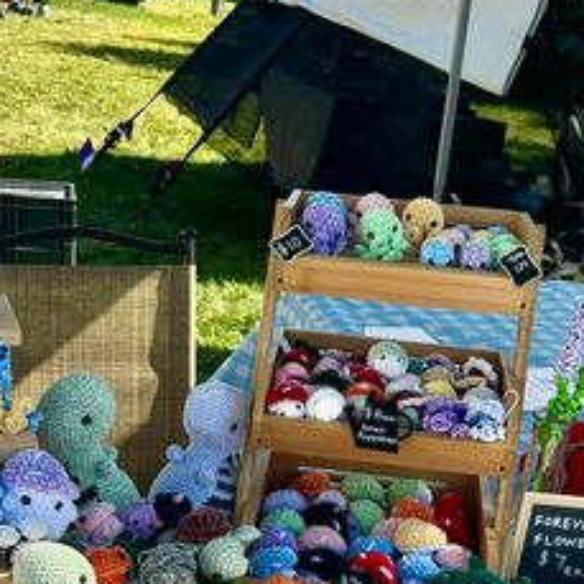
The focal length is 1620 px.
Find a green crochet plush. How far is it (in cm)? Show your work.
Pixel: (85, 434)
Opposite edges: (62, 378), (118, 508)
Span in pixels = √((118 − 62)² + (508 − 378)²) = 142 px
Actual span ≈ 20.1 cm
Distance from the camera = focal length × actual span ÷ span in pixels = 1620 × 20.1 ÷ 142 = 229.3 cm
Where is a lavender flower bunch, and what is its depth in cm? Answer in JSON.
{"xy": [577, 378], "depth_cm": 243.7}
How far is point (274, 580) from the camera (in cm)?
211.5
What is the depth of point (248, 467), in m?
2.38
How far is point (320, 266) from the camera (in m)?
2.30
